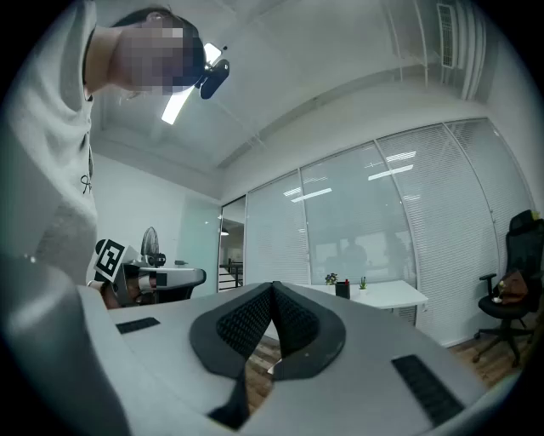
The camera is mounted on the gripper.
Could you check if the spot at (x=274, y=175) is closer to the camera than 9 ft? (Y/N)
Y
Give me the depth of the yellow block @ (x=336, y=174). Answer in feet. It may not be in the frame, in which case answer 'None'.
None
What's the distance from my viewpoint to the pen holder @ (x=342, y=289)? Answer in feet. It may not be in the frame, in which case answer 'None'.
About 2.3 ft
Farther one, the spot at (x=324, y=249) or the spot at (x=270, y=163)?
The spot at (x=270, y=163)
